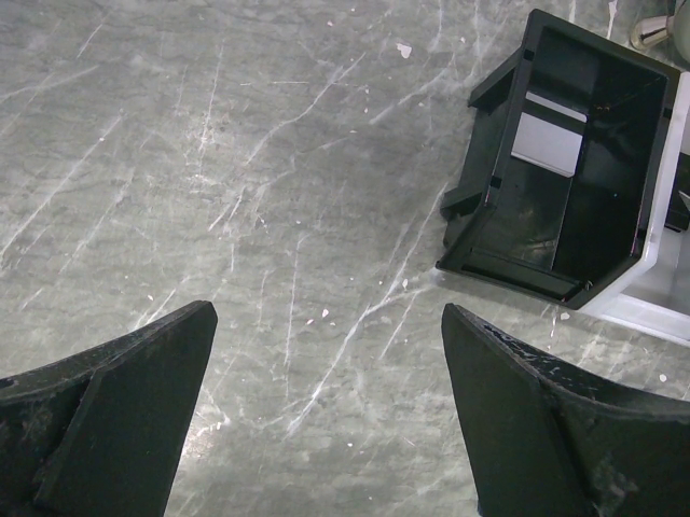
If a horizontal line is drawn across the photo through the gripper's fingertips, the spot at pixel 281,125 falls above it.
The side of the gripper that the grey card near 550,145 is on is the right.
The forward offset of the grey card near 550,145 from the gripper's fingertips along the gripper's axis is 223 millimetres.
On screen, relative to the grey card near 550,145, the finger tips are lower.
